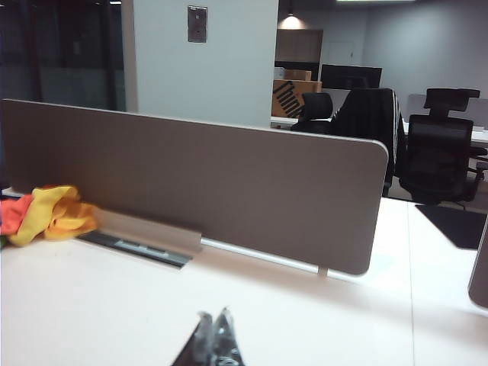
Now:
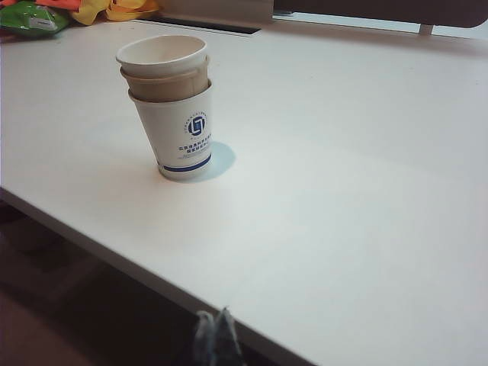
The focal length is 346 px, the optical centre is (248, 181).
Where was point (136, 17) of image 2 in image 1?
[75, 236]
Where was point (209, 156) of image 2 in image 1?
out of view
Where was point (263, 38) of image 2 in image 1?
[190, 275]
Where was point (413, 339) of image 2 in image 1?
out of view
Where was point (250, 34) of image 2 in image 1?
[180, 269]
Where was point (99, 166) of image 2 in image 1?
out of view
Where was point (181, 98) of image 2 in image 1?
out of view
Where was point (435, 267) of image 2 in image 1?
out of view
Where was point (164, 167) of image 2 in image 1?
out of view
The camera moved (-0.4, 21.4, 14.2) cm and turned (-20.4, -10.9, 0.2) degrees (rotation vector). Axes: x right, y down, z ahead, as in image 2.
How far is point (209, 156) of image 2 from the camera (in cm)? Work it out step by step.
Same point in image 1: out of view, so can't triangulate
Depth ≈ 34.8 cm
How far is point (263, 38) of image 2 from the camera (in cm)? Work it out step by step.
Same point in image 1: (190, 275)
Lens distortion: small
Corrected for the turn = (190, 275) rotated by (20.4, 10.9, -0.2) degrees = (258, 149)
Parallax in y = 149 - 38 = 111 px
Pixels from centre = 149 - 181 = -32 px
Depth = (focal length × move down - pixels from centre × move ahead) / parallax = (346 × 21.4 - (-32) × 14.2) / 111 = (7404.4 - (-454.4)) / 111 = 7858.8 / 111 = 70.8 cm
